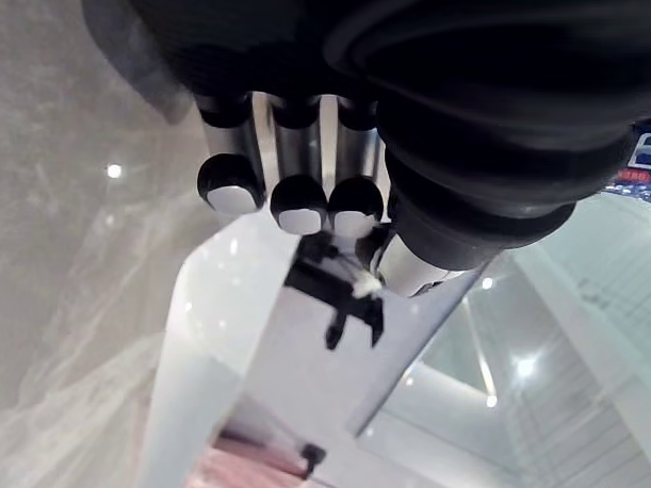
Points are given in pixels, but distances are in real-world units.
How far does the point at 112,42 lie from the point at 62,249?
67 millimetres

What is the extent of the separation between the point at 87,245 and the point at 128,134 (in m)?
0.04

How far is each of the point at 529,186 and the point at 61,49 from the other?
0.377 feet

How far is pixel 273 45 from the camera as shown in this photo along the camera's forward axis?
7.0cm

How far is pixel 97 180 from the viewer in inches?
4.43

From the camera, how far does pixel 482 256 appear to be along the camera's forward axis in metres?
0.09

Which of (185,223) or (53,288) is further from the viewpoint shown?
(185,223)

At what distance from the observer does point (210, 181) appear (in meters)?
0.10

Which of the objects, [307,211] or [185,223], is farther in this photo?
[185,223]

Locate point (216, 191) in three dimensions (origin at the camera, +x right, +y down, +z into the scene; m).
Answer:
(-0.034, -0.017, 0.104)

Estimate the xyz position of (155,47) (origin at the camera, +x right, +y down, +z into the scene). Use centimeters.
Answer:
(-5.6, -6.5, 11.2)

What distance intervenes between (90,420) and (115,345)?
0.141ft

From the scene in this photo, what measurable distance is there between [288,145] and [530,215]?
0.254 ft

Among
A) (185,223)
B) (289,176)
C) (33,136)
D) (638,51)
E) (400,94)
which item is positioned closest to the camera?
(638,51)

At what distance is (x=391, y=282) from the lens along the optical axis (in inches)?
4.91

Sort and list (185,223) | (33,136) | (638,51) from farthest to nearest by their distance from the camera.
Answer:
(185,223), (33,136), (638,51)

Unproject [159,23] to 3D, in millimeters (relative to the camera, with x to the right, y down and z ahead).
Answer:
(-35, -47, 72)

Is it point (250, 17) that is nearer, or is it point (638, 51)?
point (638, 51)

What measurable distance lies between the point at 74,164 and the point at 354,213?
89mm

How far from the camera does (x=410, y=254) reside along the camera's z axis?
104 millimetres

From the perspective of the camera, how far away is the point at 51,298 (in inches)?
4.49

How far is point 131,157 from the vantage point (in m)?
0.12

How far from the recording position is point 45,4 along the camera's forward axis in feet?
0.26
